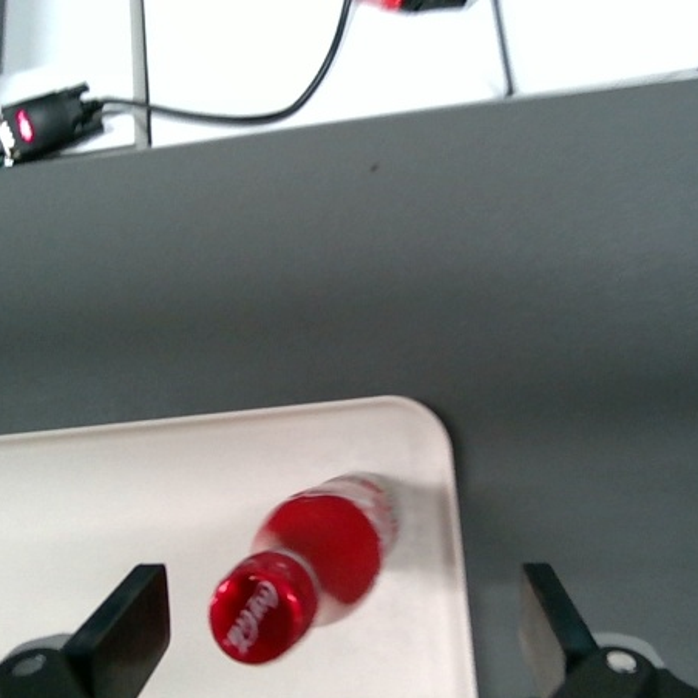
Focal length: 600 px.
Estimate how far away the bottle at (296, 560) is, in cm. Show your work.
Real span ≈ 4.5 cm
Opposite edges: (257, 532), (357, 603)
Span in the image = sqrt((357 - 257)^2 + (603 - 532)^2) = 123 px
Distance = focal length * real span / span in the image = 600 * 4.5 / 123 = 22.0 cm
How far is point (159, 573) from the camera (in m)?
0.137
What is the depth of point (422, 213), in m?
0.356
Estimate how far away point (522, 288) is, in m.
0.346
